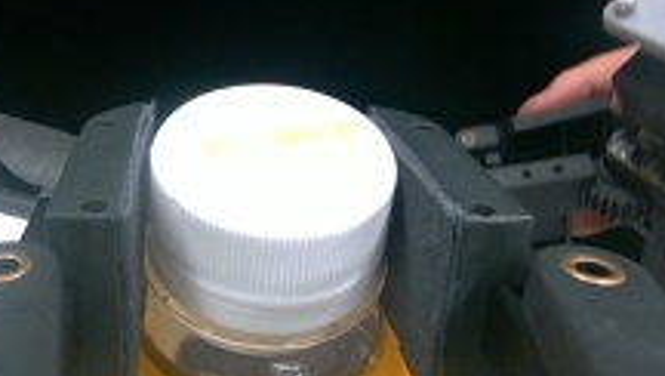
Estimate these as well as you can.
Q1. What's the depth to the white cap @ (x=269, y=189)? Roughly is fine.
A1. 4 inches.

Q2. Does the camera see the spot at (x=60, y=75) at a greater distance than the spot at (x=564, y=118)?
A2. Yep.

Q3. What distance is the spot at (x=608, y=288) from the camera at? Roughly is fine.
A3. 3 inches.

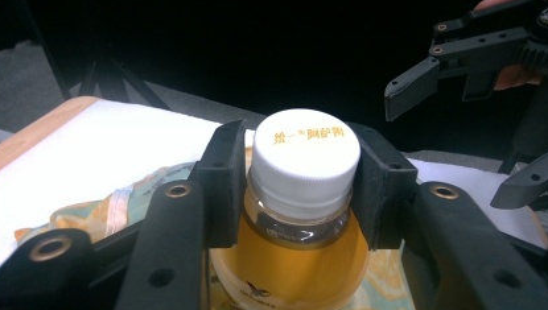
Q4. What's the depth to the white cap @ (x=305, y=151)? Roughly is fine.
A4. 3 inches.

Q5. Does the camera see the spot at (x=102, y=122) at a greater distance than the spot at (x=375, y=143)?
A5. Yep.

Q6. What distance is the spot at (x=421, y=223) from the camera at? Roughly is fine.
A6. 3 inches.

